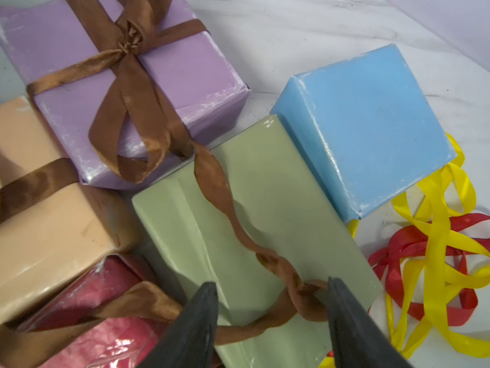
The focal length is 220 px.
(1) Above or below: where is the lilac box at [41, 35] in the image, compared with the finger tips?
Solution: The lilac box at [41, 35] appears above the finger tips in the image.
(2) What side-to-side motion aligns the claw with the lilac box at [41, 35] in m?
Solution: Should be 0.166 m to the left.
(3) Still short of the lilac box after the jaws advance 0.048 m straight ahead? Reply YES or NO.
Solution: YES
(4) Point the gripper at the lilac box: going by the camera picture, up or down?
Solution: Head up to aim at the lilac box.
